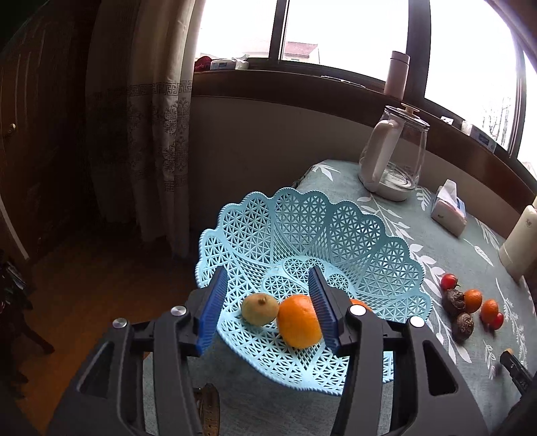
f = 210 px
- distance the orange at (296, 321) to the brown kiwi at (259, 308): 28 millimeters.
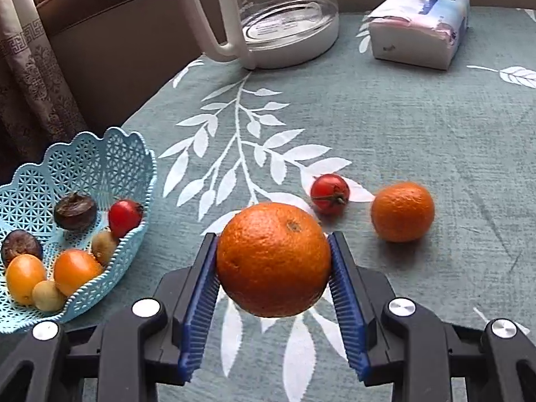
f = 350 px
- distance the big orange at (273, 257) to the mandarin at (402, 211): 113 millimeters.
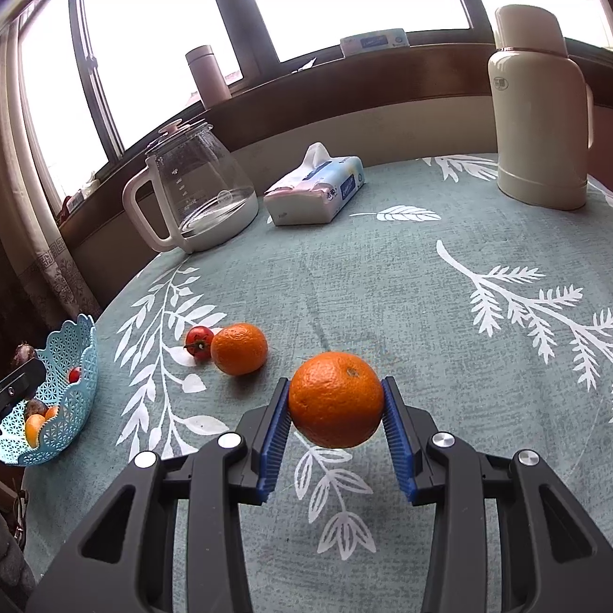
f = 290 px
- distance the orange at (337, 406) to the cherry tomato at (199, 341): 160 millimeters.
